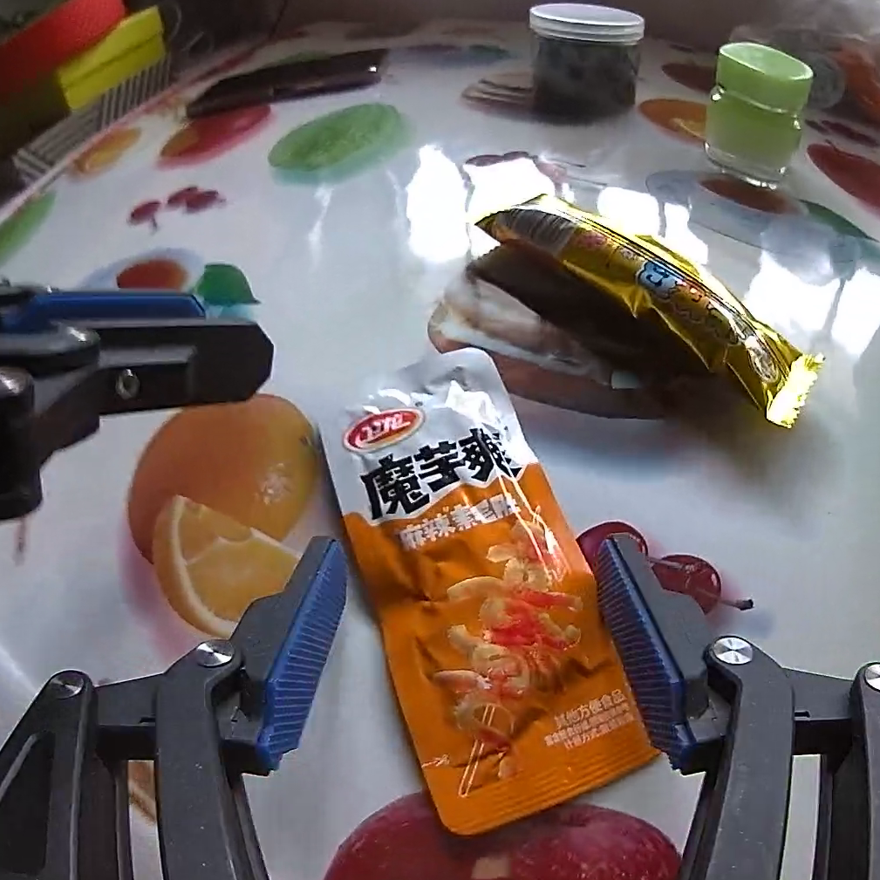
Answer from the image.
If the items were listed from top to bottom as they appear in the image, would the gold snack packet @ (636, 276) come before the orange snack packet @ (520, 712)?
Yes
Should the camera pan right to bring the gold snack packet @ (636, 276) to the centre of the shot?
Yes
Assuming the gold snack packet @ (636, 276) and the orange snack packet @ (520, 712) were identical in real size, which would cover fewer pixels, the orange snack packet @ (520, 712) or the gold snack packet @ (636, 276)?
The gold snack packet
